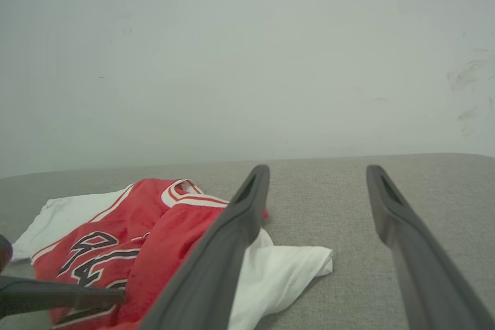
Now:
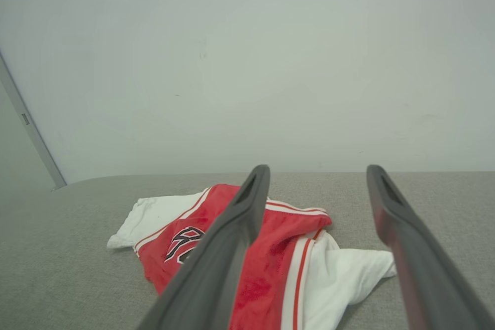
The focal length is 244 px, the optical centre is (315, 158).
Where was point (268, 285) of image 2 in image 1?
hidden
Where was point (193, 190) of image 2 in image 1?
[117, 186]
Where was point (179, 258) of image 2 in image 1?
[75, 272]
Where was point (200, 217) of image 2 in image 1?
[115, 219]
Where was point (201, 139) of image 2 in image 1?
[135, 128]
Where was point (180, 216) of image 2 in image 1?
[92, 219]
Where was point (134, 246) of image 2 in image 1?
[30, 258]
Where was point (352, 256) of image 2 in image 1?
[285, 253]
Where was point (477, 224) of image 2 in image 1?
[421, 209]
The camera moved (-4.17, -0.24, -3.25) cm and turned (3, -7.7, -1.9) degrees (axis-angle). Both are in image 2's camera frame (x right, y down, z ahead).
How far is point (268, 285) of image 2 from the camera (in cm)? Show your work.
Match in image 1: hidden, so can't triangulate
Depth ≈ 21.5 cm
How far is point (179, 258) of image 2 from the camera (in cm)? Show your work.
Match in image 1: (75, 272)
Lens distortion: too large to triangulate
Depth ≈ 25.0 cm
